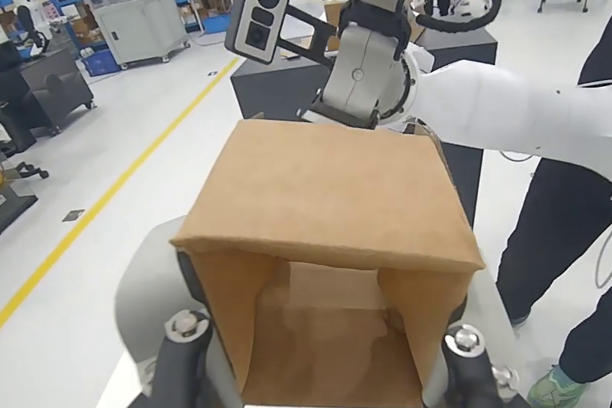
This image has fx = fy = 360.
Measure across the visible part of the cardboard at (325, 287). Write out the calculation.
Real size ≈ 10.8 cm
Opposite edges: (316, 406), (338, 125)
Size in the image = √((338 − 316)² + (406 − 125)²) = 282 px
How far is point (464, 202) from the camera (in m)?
1.236
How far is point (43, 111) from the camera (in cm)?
333.3
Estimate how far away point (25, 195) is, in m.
2.563
